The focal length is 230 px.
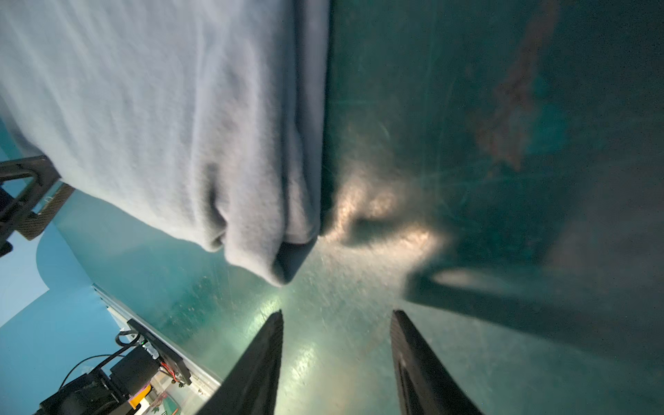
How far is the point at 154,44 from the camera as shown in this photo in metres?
0.09

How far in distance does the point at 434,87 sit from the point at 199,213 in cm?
9.9

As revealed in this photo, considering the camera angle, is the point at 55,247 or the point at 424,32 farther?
the point at 55,247

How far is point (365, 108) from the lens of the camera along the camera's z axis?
0.08m

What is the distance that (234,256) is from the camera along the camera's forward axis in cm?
9.5

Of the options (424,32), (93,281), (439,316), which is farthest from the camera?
(93,281)

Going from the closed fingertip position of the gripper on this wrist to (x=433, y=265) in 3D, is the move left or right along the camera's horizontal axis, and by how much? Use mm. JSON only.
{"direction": "right", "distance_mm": 39}

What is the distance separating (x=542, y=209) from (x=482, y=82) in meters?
0.04

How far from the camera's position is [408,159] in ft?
0.25

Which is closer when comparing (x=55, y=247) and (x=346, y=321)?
(x=346, y=321)

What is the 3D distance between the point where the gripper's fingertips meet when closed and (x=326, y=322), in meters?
0.05

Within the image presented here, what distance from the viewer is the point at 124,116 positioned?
4.36 inches

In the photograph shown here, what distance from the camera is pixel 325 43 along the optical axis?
7.4 centimetres

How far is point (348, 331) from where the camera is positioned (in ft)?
0.43

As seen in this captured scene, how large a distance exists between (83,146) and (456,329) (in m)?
0.22

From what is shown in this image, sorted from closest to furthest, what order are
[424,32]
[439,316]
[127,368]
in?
[424,32], [439,316], [127,368]

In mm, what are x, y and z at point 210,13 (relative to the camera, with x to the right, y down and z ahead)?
(-39, -54, 74)

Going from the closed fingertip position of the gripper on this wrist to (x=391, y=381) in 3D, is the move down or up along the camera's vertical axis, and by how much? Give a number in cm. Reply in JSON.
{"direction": "down", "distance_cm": 4.8}

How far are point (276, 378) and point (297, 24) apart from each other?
11.5cm

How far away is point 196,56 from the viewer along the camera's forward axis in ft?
0.27

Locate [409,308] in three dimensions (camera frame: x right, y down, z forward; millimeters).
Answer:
(34, 47, 102)

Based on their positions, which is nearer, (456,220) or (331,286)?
(456,220)

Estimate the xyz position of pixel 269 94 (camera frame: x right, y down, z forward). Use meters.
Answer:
(-0.020, -0.030, 0.073)

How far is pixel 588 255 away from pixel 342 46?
3.52 inches

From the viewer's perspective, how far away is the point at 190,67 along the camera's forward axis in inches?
3.33

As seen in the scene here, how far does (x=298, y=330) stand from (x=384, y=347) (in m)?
0.06

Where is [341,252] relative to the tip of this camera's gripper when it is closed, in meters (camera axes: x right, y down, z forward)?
(0.005, -0.026, 0.014)
